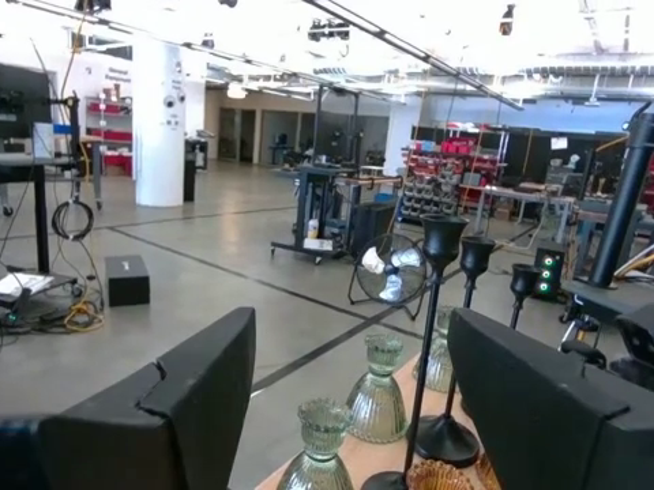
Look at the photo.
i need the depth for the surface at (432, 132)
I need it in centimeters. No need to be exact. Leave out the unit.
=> 570
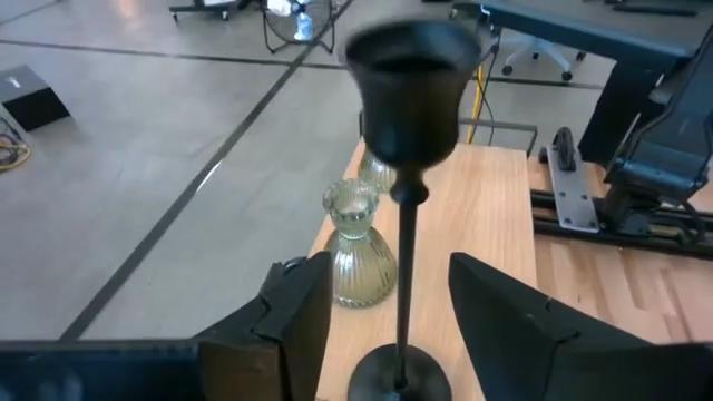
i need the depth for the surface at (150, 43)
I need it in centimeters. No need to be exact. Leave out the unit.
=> 324
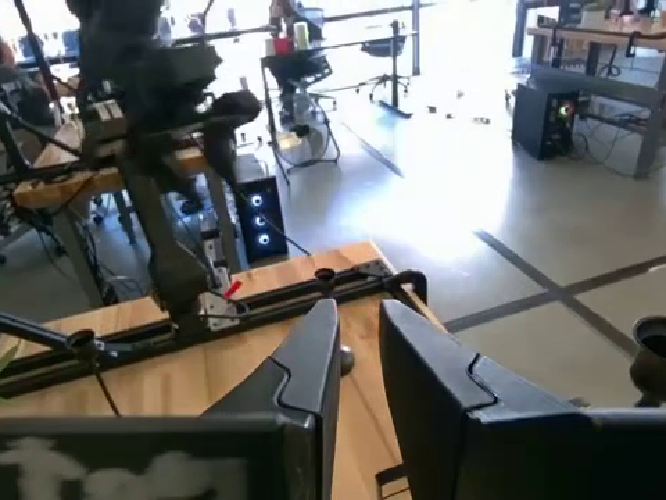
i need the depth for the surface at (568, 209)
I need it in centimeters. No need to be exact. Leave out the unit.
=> 275
